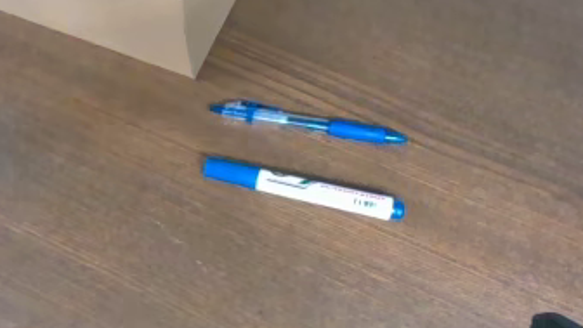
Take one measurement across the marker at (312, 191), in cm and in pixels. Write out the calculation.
Real size ≈ 14.0 cm
Edge pixels: (203, 166), (404, 212)
Size in pixels = √((404 − 203)² + (212 − 166)²) = 206 px
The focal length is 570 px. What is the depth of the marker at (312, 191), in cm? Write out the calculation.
Distance from the camera = focal length × real size / size in pixels = 570 × 14.0 / 206 = 38.7 cm
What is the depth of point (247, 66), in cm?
43.7
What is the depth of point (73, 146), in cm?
40.8
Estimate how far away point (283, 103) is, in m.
0.424
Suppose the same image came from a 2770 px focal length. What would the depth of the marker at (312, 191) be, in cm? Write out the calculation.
Distance from the camera = focal length × real size / size in pixels = 2770 × 14.0 / 206 = 188.3 cm
